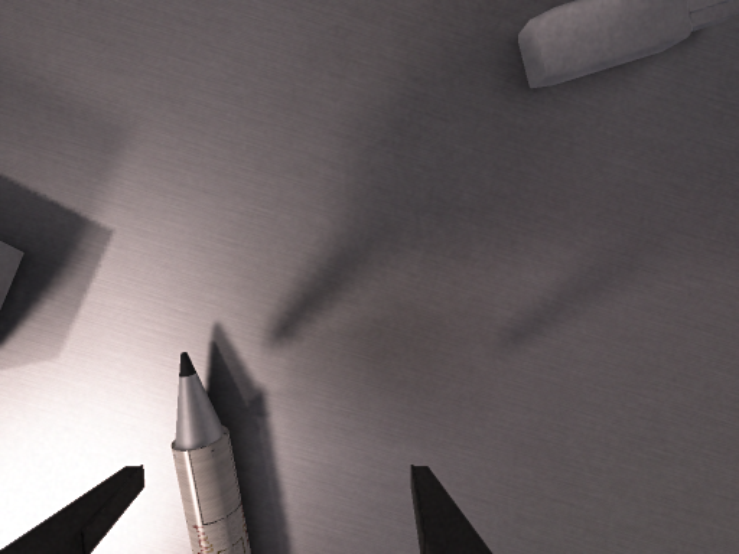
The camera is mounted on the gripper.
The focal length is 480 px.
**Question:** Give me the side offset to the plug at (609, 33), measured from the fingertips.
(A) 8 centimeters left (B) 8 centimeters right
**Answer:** B

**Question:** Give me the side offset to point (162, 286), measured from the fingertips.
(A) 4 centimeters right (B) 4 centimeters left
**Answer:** B

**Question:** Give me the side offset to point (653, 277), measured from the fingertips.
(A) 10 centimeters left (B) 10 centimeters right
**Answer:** B

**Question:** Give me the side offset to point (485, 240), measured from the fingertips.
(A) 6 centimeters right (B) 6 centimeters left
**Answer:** A

